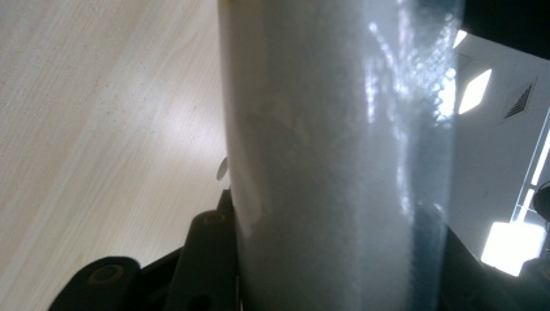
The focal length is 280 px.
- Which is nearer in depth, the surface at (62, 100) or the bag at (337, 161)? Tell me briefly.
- The bag at (337, 161), by the look of it.
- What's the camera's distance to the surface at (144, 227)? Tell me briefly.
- Around 32.8 cm.
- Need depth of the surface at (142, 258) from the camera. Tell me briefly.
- Around 35.6 cm.
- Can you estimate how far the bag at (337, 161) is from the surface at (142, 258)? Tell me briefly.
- Roughly 37.3 cm.
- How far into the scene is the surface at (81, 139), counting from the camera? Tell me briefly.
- 19.7 cm.
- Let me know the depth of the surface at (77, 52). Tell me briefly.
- Estimated at 16.9 cm.
